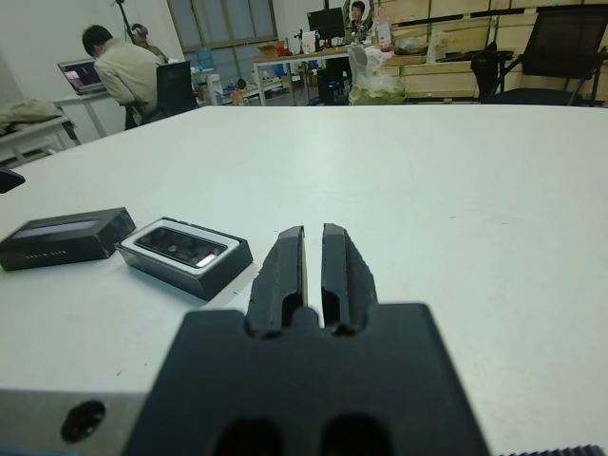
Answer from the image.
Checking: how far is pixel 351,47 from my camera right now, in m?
About 2.17 m.

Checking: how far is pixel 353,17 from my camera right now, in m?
About 2.87 m.

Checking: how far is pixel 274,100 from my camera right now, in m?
About 3.80 m.

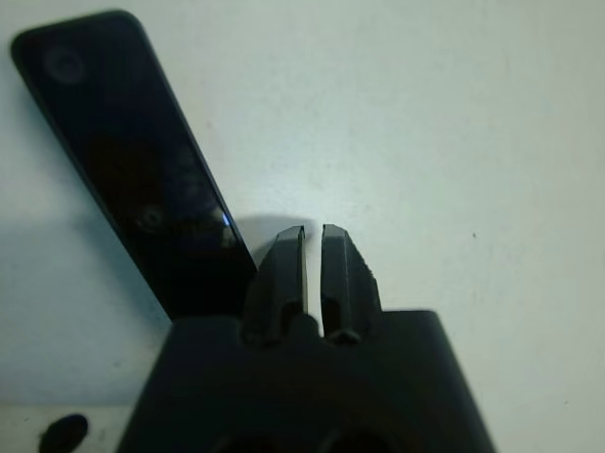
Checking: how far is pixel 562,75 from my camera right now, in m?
About 0.18 m.

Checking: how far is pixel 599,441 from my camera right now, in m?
About 0.37 m.

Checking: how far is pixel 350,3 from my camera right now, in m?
About 0.11 m.

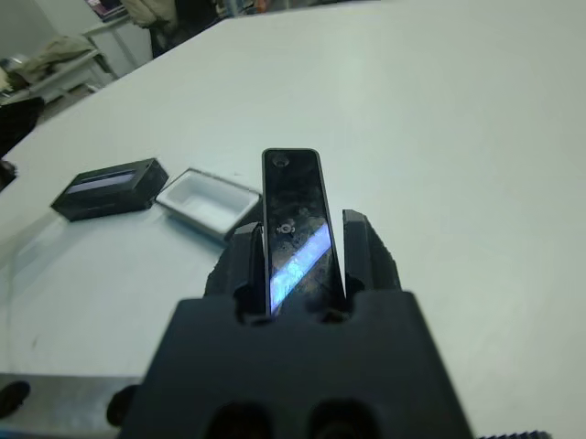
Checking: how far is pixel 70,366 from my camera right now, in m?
About 0.18 m.

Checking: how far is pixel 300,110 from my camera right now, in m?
About 0.33 m.

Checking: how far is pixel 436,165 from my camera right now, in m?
About 0.21 m.

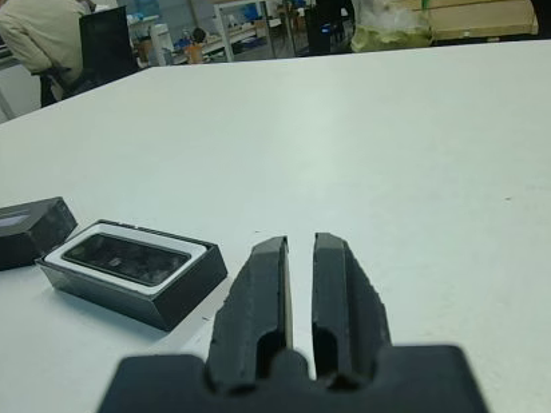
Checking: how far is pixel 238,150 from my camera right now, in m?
About 0.40 m.

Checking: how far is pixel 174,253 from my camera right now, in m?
About 0.22 m.

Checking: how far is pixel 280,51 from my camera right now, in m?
About 3.96 m.

